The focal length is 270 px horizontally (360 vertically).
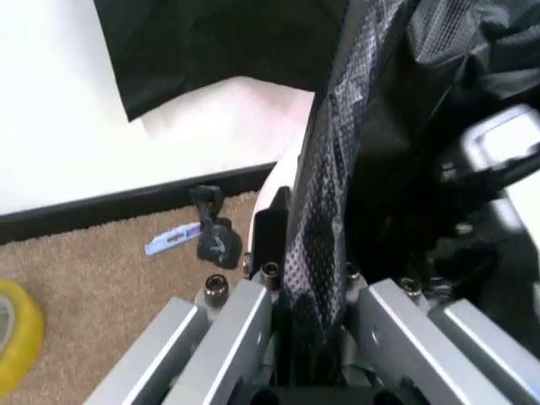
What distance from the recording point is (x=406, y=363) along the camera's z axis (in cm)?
6.9

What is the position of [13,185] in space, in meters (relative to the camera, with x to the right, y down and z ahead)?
(-0.379, -0.019, 0.397)

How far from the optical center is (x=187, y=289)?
18.51 inches

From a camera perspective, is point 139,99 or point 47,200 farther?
point 47,200

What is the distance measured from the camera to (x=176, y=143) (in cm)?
45.6

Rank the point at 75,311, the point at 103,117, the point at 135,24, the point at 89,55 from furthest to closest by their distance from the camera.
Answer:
the point at 75,311
the point at 103,117
the point at 89,55
the point at 135,24

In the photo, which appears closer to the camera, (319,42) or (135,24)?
(135,24)

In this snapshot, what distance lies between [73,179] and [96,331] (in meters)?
0.18

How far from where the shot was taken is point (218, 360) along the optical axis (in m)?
0.06

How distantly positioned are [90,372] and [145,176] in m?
0.24

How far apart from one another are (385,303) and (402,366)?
12 millimetres

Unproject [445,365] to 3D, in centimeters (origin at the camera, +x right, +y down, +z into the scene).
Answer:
(3.9, 2.7, 6.1)

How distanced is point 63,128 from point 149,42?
17.4 centimetres

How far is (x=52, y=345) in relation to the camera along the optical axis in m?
0.40

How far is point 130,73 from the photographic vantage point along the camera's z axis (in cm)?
30.7

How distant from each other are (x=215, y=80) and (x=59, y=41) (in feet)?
0.59

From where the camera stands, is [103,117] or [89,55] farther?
[103,117]

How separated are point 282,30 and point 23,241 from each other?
50.8 centimetres

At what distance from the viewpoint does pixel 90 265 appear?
46.6cm

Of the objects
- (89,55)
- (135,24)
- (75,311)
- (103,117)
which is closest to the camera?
(135,24)

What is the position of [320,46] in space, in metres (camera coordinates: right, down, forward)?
(0.068, -0.157, 0.366)

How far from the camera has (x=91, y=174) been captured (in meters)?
0.44

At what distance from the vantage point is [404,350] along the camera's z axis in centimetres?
7.0
